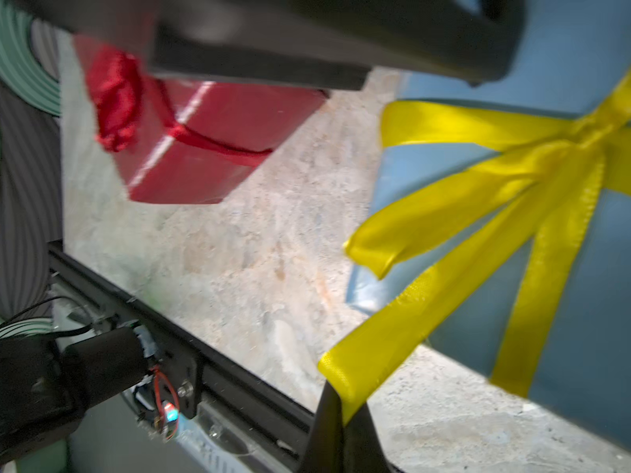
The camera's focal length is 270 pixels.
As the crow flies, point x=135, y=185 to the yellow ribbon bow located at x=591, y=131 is 22.0 cm.
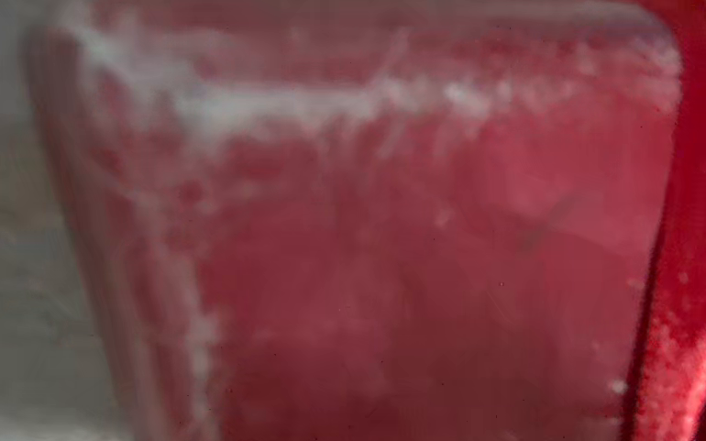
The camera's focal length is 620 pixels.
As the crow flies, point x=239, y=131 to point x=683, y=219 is 4.4 cm.
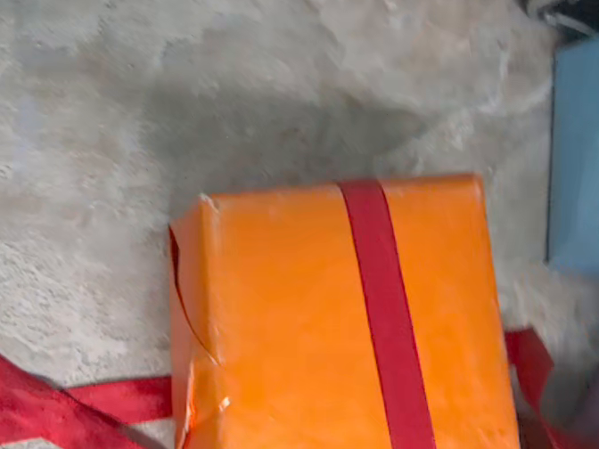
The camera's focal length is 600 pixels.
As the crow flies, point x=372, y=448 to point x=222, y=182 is 14.4 cm.
